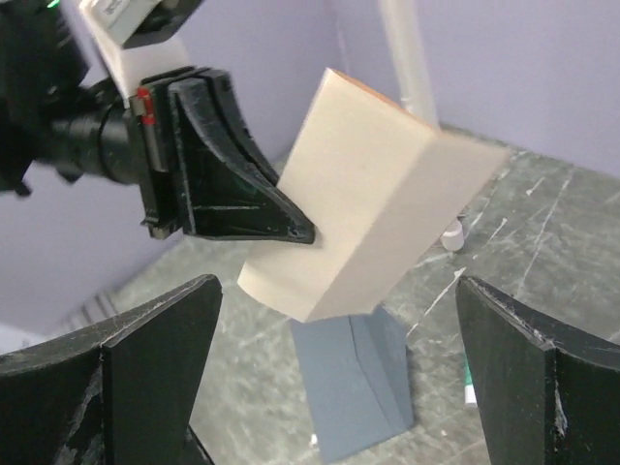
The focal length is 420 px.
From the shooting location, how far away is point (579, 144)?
2.104ft

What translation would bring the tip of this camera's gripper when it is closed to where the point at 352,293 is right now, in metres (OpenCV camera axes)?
(0.022, 0.028, 0.168)

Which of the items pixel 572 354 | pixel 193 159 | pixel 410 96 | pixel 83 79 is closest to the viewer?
pixel 572 354

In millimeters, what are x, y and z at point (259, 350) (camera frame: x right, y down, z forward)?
(-76, 179, 652)

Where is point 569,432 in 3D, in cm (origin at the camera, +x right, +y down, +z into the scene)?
(4.5, 3.5, 6.8)

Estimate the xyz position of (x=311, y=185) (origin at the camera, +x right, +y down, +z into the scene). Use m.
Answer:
(0.001, -0.029, 0.263)

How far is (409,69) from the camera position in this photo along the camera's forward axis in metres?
0.419

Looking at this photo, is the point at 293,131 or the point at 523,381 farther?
the point at 293,131

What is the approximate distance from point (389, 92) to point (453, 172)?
29.47 inches

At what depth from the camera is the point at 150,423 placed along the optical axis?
0.103 metres

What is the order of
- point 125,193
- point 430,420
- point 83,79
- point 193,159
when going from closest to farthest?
point 193,159 < point 83,79 < point 430,420 < point 125,193

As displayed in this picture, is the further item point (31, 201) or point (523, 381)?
point (31, 201)

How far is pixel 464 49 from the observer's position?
0.706 meters

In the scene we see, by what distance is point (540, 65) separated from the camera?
2.009 feet

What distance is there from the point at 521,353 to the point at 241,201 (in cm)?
21.5

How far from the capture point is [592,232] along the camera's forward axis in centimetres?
57.5

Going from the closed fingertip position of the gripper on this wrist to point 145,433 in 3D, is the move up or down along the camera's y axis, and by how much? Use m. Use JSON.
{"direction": "down", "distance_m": 0.029}

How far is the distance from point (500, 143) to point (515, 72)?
141 millimetres

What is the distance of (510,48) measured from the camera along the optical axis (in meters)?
0.635

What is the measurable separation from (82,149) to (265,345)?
1.456 ft

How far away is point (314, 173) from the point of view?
0.843 ft

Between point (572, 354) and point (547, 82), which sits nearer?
point (572, 354)

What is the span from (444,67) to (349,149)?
636 millimetres

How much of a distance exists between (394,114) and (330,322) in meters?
0.462

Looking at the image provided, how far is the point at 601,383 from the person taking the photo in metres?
0.058

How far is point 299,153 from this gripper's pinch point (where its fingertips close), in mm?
124

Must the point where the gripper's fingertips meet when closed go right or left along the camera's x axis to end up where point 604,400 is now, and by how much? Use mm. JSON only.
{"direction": "right", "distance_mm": 33}
